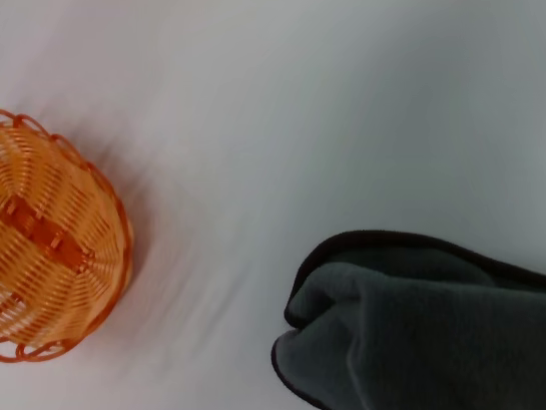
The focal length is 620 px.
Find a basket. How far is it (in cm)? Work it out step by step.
Location: (65, 229)
Opposite edges: (66, 140), (66, 351)
Size in the image = 351 - 140 = 211 px
Real size ≈ 12.3 cm
Distance = focal length × real size / size in the image = 620 × 12.3 / 211 = 36.1 cm
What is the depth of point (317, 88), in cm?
34.7
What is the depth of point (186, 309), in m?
0.351
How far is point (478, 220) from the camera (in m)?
0.331
